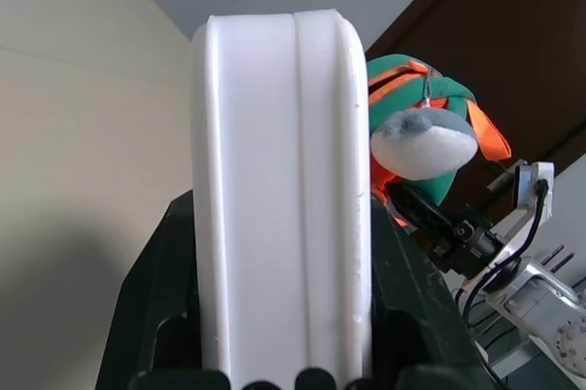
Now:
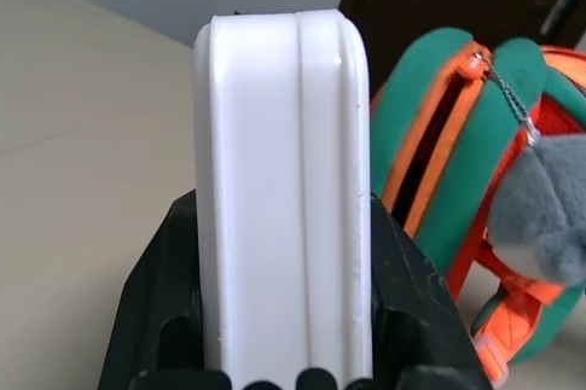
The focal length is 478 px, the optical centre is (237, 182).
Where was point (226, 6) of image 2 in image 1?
hidden
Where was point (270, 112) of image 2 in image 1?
moved
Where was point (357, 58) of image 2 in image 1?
on the gripper
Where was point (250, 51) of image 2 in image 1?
moved
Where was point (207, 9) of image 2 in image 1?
hidden
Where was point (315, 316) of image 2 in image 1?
moved
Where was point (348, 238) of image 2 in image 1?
moved
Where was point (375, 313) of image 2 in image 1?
on the gripper
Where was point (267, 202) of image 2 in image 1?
moved
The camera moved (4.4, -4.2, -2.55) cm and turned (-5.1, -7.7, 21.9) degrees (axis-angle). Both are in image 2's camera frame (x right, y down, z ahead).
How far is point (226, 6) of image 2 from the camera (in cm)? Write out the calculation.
Same point in image 1: hidden, so can't triangulate
Depth by eye ≈ 248.5 cm
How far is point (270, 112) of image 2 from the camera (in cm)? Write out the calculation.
Same point in image 1: it moved, so can't triangulate
Depth by eye ≈ 7.6 cm
